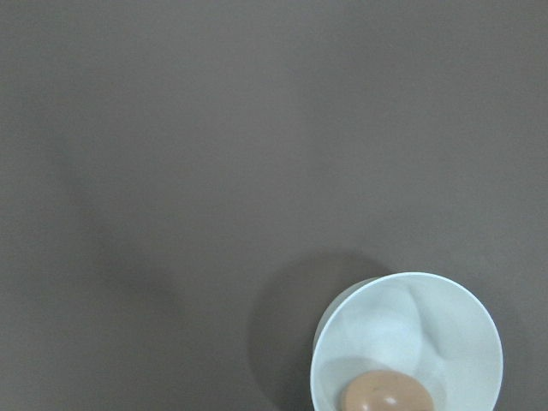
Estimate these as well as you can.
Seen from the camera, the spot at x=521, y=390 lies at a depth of 29.2 centimeters.
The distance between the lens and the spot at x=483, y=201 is 28.8 centimeters.
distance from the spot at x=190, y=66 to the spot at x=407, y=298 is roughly 21.5 centimeters
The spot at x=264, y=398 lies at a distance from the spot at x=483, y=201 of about 20.7 centimeters.
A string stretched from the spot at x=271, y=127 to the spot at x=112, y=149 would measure 10.4 centimeters.
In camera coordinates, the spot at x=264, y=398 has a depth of 26.7 centimeters.
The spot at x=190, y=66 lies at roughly 26.1 centimeters from the camera.
